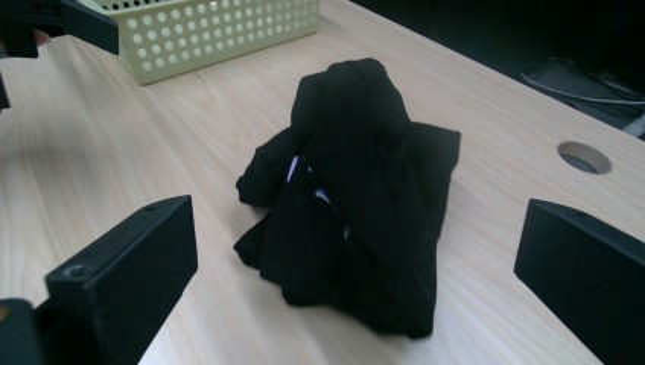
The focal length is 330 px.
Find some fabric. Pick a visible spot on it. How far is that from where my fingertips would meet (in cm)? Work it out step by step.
Where the fingertips would meet: pixel (348, 201), depth ≈ 11.2 cm
Fabric: pixel (358, 189), depth ≈ 18.5 cm
Forward = object depth - fingertip depth = 18.5 - 11.2 = 7.3 cm
Right of the fingertips ≈ 1.1 cm
Down from the fingertips ≈ -0.3 cm
Straight-line distance = sqrt(forward^2 + right^2 + down^2) = sqrt(7.3^2 + 1.1^2 + (-0.3)^2) = 7.4 cm
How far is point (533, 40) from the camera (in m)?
1.73
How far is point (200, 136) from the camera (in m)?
0.33
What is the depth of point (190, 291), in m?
0.22
